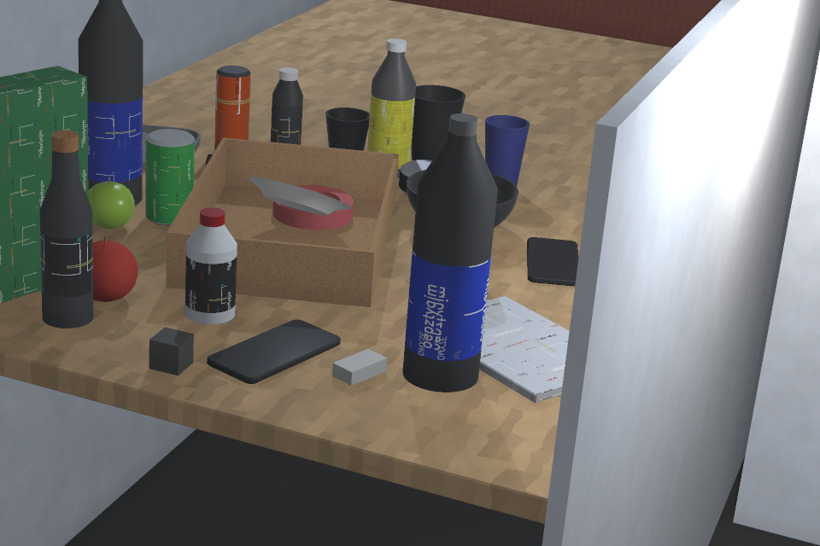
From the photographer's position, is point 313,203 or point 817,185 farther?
point 817,185

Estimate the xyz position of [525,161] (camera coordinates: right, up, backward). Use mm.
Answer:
(187, 180, -2502)

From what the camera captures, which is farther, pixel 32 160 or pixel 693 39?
pixel 32 160

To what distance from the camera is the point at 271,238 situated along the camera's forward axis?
2117 mm

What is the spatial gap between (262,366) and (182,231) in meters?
0.313

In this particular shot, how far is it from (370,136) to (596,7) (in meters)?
1.071

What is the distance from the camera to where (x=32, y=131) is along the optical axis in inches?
71.94

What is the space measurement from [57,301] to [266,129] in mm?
812

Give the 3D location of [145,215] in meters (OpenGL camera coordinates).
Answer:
(-0.368, 0.080, -2.153)

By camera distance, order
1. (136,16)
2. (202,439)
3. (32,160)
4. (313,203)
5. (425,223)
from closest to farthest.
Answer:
(425,223), (32,160), (313,203), (136,16), (202,439)

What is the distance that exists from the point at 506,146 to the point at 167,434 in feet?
3.742

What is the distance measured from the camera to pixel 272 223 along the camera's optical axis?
216.6cm

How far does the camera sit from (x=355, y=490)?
3.054m

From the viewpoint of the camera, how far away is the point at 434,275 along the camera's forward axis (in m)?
1.693

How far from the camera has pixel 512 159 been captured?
2323 mm

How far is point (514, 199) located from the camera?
7.102 feet

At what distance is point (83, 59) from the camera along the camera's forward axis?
210.9 cm
